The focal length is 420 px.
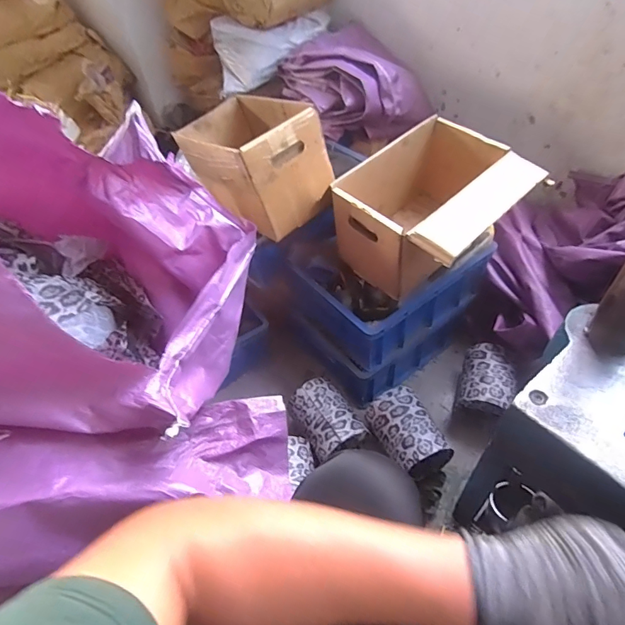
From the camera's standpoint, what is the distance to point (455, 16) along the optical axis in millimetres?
1116

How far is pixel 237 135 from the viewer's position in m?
1.024

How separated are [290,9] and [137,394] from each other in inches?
48.87

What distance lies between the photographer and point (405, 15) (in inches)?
47.94

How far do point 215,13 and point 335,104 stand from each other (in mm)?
637

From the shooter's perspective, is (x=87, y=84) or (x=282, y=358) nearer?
(x=282, y=358)

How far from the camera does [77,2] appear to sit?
1.683 m

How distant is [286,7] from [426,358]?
3.577 feet

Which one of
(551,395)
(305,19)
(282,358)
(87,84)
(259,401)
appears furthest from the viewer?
(87,84)

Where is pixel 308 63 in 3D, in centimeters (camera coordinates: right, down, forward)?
(-1.1, -69.6, 117.9)

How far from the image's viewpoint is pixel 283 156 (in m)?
0.818

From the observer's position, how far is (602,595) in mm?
274

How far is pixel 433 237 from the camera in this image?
2.371 ft

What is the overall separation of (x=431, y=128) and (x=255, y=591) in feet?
2.980

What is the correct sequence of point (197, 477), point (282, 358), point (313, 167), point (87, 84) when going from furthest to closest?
point (87, 84)
point (282, 358)
point (313, 167)
point (197, 477)

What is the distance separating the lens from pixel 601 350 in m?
0.575

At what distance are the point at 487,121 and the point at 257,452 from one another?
1.098 m

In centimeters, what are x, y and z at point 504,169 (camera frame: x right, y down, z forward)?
(35.9, -26.8, 78.8)

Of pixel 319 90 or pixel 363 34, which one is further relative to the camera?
pixel 363 34

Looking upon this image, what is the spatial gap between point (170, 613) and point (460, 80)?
53.25 inches

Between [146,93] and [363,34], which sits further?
[146,93]

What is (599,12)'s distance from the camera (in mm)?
892

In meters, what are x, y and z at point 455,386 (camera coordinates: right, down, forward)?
(0.365, 0.189, 1.079)
